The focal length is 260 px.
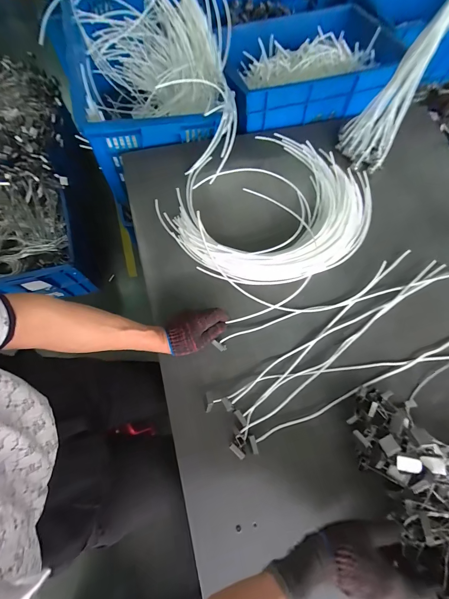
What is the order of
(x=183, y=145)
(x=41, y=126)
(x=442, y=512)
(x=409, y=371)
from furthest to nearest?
(x=41, y=126) > (x=183, y=145) > (x=409, y=371) > (x=442, y=512)

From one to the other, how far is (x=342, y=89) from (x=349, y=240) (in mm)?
415

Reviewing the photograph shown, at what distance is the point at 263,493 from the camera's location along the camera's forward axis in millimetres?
505

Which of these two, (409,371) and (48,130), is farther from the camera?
(48,130)

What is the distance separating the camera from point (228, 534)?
0.478 meters

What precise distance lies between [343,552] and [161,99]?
119.9 cm

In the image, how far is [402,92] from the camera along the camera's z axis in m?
0.560

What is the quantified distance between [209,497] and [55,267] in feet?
3.275

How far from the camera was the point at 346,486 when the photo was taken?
1.609ft

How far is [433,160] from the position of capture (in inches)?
29.87

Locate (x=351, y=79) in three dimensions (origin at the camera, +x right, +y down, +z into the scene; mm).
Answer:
(326, -567, 680)

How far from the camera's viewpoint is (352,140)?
69.5 centimetres

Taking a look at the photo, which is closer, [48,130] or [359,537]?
[359,537]

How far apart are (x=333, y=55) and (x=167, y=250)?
71.6cm

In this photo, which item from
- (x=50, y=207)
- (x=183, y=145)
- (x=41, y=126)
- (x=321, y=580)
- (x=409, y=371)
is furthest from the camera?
(x=50, y=207)

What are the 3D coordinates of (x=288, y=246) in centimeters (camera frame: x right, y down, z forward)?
(15.4, -12.7, 62.9)

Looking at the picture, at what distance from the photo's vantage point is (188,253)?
62.3 cm

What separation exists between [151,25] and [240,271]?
74.7 cm

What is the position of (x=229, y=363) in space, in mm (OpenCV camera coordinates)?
(11, 139, 577)

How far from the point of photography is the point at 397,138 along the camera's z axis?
28.89 inches

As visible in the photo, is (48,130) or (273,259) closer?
(273,259)

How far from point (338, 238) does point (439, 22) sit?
1.248ft

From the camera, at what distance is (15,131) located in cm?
101.9
